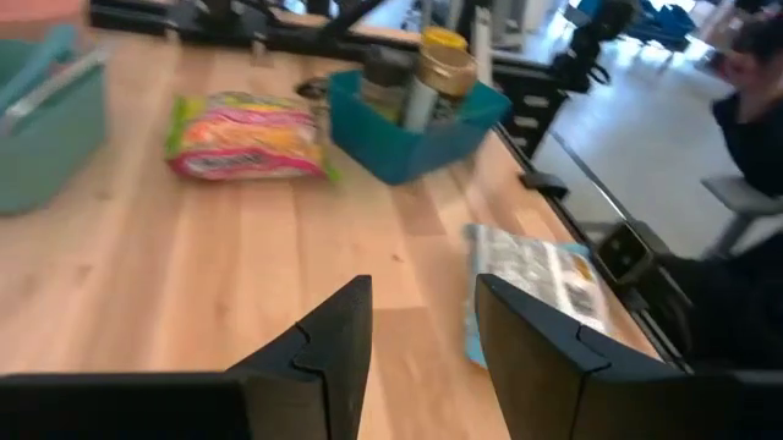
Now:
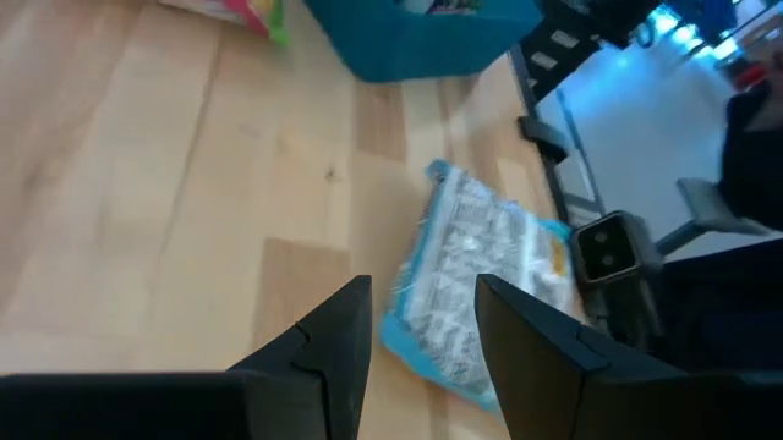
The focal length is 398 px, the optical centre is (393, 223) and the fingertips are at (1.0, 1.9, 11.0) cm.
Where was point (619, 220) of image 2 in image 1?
[624, 227]
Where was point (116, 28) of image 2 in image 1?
[232, 204]
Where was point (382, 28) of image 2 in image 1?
[399, 147]
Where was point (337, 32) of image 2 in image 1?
[366, 159]
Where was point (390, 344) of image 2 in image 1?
[476, 359]
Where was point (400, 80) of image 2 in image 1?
[420, 176]
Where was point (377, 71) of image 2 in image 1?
[402, 176]
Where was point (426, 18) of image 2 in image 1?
[427, 132]
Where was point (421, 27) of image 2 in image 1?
[425, 138]
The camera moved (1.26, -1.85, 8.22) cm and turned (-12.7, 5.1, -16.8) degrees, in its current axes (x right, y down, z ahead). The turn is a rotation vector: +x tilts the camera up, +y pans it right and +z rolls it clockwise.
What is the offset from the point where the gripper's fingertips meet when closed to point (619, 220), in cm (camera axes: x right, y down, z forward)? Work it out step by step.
Match in image 1: (624, 227)
Lens distortion: small
Corrected for the turn = (624, 227) rotated by (12.7, -5.1, 16.8) degrees = (582, 200)
Disparity in x = 582 - 619 = -37 px
Pixels from centre = 582 - 393 = 189 px
Depth = (focal length · move right - pixels from centre · move ahead) / disparity = (398 · 1.26 - 189 · 8.22) / (-37) = (501.48 - 1553.58) / (-37) = -1052.1 / (-37) = 28.4 cm
Right of the camera ≈ 16.3 cm
Down from the camera ≈ -0.2 cm
From the fingertips = (right, down, depth) - fingertips = (16.3, -0.2, 28.4) - (1.0, 1.9, 11.0) = (15.3, -2.1, 17.4) cm
Would closing now pinch that exact spot? no
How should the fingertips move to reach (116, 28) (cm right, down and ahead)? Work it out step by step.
Match in image 1: (232, 204)
Lens distortion: small
Corrected for the turn = (232, 204) rotated by (12.7, -5.1, 16.8) degrees = (207, 55)
Disparity in x = 207 - 116 = 91 px
Pixels from centre = 207 - 393 = -186 px
Depth = (focal length · move right - pixels from centre · move ahead) / disparity = (398 · 1.26 - (-186) · 8.22) / 91 = (501.48 - (-1528.92)) / 91 = 2030.4 / 91 = 22.3 cm
Right of the camera ≈ -15.8 cm
Down from the camera ≈ -11.1 cm
From the fingertips = (right, down, depth) - fingertips = (-15.8, -11.1, 22.3) - (1.0, 1.9, 11.0) = (-16.8, -13.0, 11.3) cm
Would closing now pinch that exact spot? no
